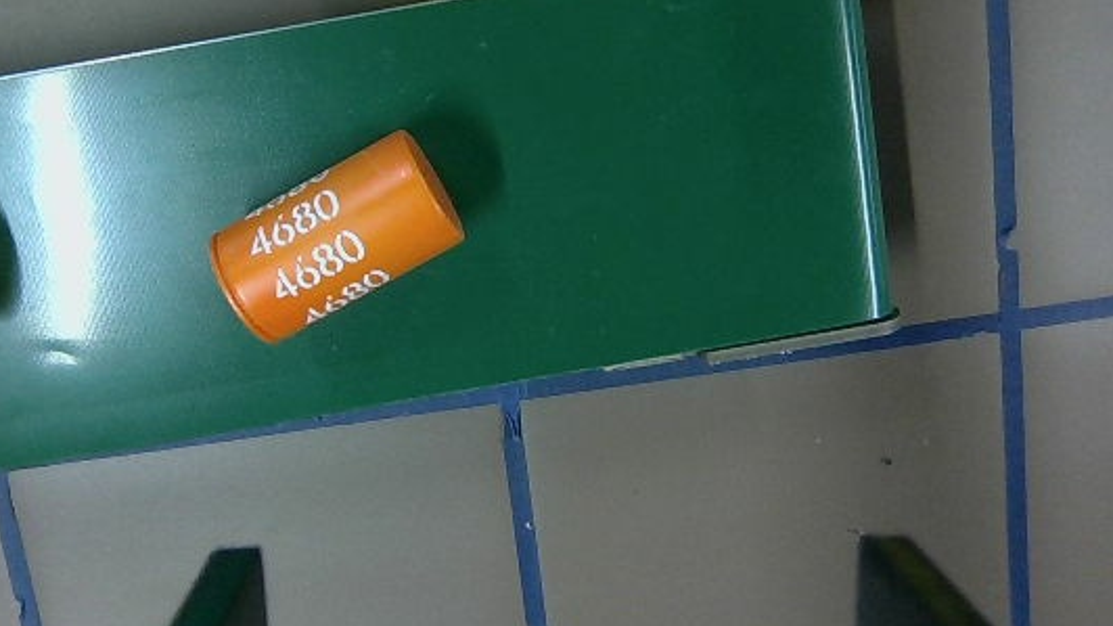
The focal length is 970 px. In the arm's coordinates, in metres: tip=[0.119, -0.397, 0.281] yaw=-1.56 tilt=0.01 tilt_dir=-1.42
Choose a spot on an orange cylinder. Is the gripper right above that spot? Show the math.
Orange cylinder: pixel (369, 218)
Going straight down, the gripper lands at: (507, 300)
Gap right in the picture ≈ -0.049 m
Gap up in the picture ≈ 0.038 m
Picture right, in the arm's axes = (cos(yaw), sin(yaw)) = (cos(-1.56), sin(-1.56)) = (0.011, -1.000)
Picture up, in the arm's axes = (-sin(yaw), cos(yaw)) = (1.000, 0.011)
Move = gap right × picture right + gap up × picture up = -0.049 × (0.011, -1.000) + 0.038 × (1.000, 0.011) = (0.037, 0.049) m
Target = tip + move = (0.119, -0.397) + (0.037, 0.049) = (0.156, -0.348) m
Distance to move = √(0.037² + 0.049²) = 0.061 m
Lined up (within 0.02 m)? 0.061 ≥ 0.02, so no
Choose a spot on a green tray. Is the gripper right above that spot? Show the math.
Green tray: pixel (649, 141)
Going straight down, the gripper lands at: (507, 300)
Gap right in the picture ≈ 0.056 m
Gap up in the picture ≈ 0.060 m
Picture right, in the arm's axes = (cos(yaw), sin(yaw)) = (cos(-1.56), sin(-1.56)) = (0.011, -1.000)
Picture up, in the arm's axes = (-sin(yaw), cos(yaw)) = (1.000, 0.011)
Move = gap right × picture right + gap up × picture up = 0.056 × (0.011, -1.000) + 0.060 × (1.000, 0.011) = (0.061, -0.055) m
Target = tip + move = (0.119, -0.397) + (0.061, -0.055) = (0.180, -0.452) m
Distance to move = √(0.061² + (-0.055)²) = 0.082 m
Lined up (within 0.02 m)? 0.082 ≥ 0.02, so no
